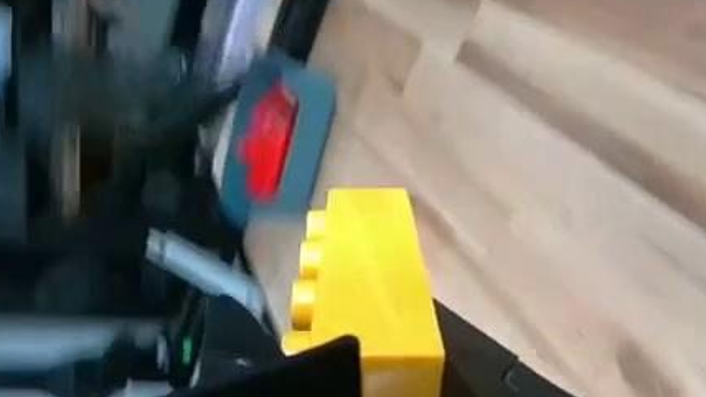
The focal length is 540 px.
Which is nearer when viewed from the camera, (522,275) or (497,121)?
(522,275)

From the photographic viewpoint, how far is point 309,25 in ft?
1.822

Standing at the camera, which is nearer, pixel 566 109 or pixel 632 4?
pixel 632 4

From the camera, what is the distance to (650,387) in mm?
227

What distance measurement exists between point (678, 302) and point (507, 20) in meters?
0.194

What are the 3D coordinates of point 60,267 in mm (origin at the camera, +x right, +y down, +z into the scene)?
(-1126, 268, 2058)

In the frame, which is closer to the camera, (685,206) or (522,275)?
(685,206)

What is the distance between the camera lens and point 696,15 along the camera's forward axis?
0.235m

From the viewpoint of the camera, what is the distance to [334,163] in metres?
0.494

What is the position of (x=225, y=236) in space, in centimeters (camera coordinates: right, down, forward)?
(-15.7, 4.8, 66.3)

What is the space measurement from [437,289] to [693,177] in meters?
0.168

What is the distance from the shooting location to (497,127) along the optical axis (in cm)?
32.7

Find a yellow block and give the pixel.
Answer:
(368,303)

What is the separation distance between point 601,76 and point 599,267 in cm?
9.6

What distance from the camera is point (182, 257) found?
0.599m

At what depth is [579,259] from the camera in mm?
266

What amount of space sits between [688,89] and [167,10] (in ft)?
2.806

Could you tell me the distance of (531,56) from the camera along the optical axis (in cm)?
31.2
